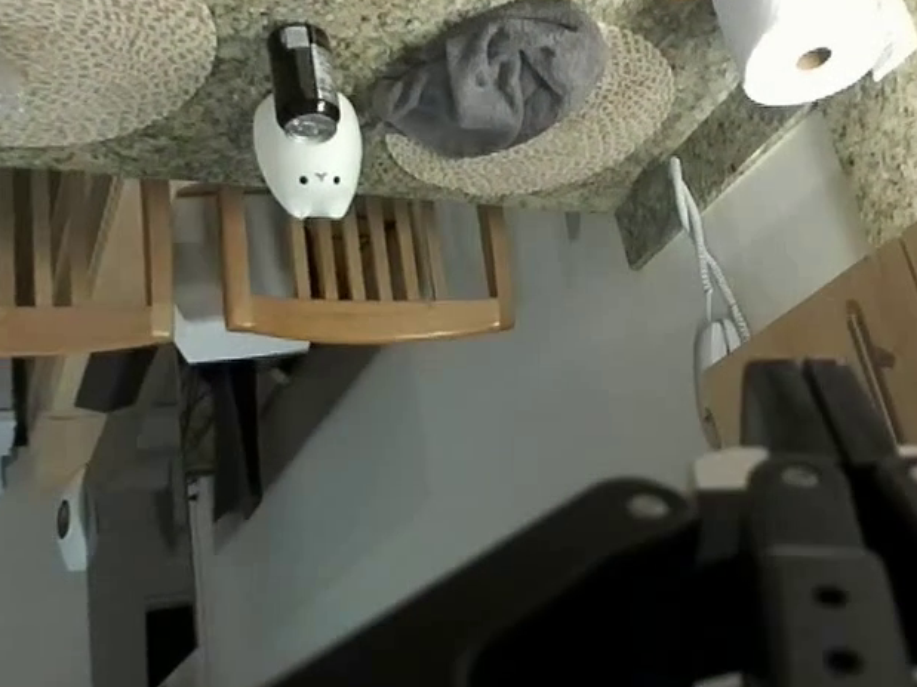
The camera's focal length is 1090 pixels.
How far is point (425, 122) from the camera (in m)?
1.290
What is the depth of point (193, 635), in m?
3.376
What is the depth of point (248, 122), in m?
1.268
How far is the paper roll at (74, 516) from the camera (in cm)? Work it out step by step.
Actual size ≈ 27.3 cm
Endpoints: (74, 481), (74, 570)
Size in the image = 570 − 481 = 89 px
Depth = focal length × actual size ÷ size in the image = 1090 × 27.3 ÷ 89 = 334.3 cm
